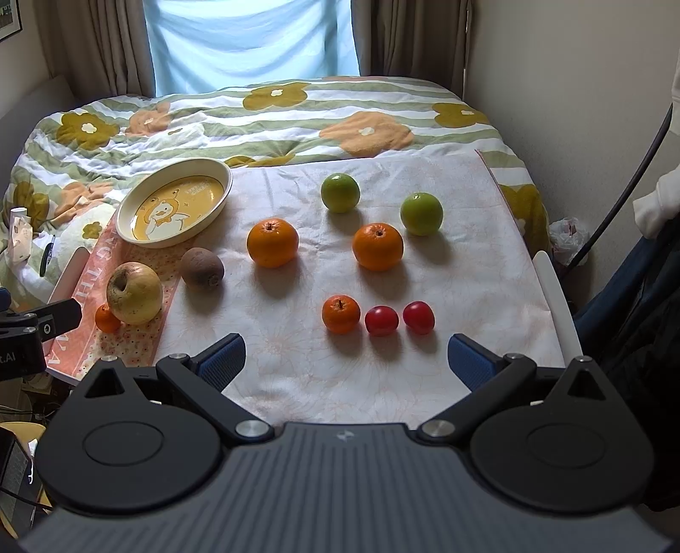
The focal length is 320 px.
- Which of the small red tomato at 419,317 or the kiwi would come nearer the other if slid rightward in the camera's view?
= the kiwi
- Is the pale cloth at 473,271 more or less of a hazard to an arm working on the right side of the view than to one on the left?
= more
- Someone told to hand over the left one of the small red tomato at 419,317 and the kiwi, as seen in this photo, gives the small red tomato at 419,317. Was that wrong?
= yes
